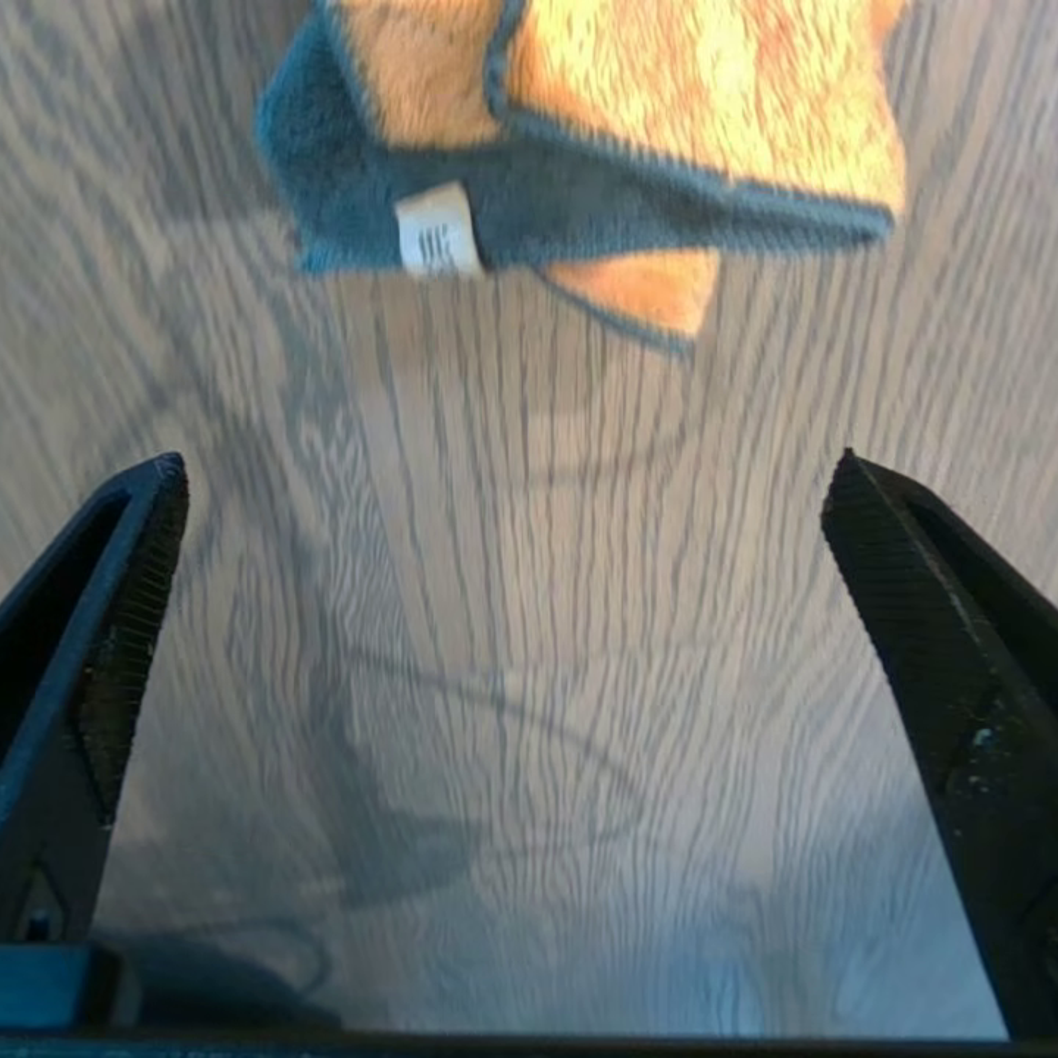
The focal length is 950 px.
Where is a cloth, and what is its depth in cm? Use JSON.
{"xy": [660, 134], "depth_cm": 17.2}
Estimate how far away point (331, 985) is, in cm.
55.4
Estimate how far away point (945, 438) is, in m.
0.30
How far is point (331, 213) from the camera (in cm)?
22.0
